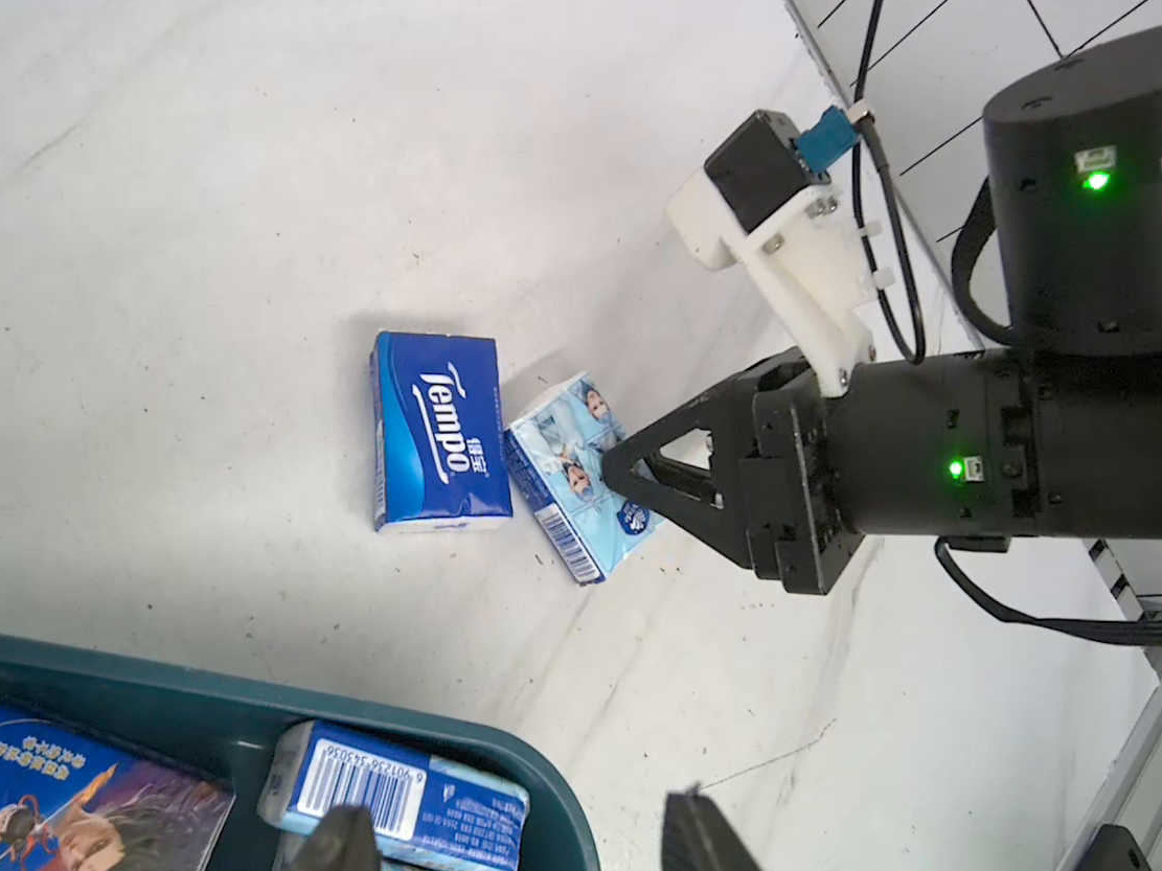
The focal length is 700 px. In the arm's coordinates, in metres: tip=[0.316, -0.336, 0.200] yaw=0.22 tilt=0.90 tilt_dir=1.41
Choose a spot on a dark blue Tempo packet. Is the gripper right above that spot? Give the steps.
Dark blue Tempo packet: at (441, 435)
Going straight down, the gripper lands at: (317, 757)
Gap right in the image: about 0.044 m
Gap up in the image: about 0.105 m
Image right, in the arm's axes = (cos(yaw), sin(yaw)) = (cos(0.22), sin(0.22)) = (0.976, 0.218)
Image up, in the arm's axes = (-sin(yaw), cos(yaw)) = (-0.218, 0.976)
Move = gap right * image right + gap up * image up = 0.044 * (0.976, 0.218) + 0.105 * (-0.218, 0.976) = (0.020, 0.112) m
Goal = tip + move = (0.316, -0.336) + (0.020, 0.112) = (0.336, -0.224) m
Distance to move = sqrt(0.020^2 + 0.112^2) = 0.114 m
Lined up (within 0.02 m)? 0.114 >= 0.02, so no
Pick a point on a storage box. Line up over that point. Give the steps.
Storage box: at (4, 650)
Going straight down, the gripper lands at: (317, 757)
Gap right in the image: about -0.079 m
Gap up in the image: about 0.025 m
Image right, in the arm's axes = (cos(yaw), sin(yaw)) = (cos(0.22), sin(0.22)) = (0.976, 0.218)
Image up, in the arm's axes = (-sin(yaw), cos(yaw)) = (-0.218, 0.976)
Move = gap right * image right + gap up * image up = -0.079 * (0.976, 0.218) + 0.025 * (-0.218, 0.976) = (-0.083, 0.007) m
Goal = tip + move = (0.316, -0.336) + (-0.083, 0.007) = (0.233, -0.329) m
Distance to move = sqrt((-0.083)^2 + 0.007^2) = 0.083 m
Lined up to begin with (within 0.02 m)? 0.083 >= 0.02, so no
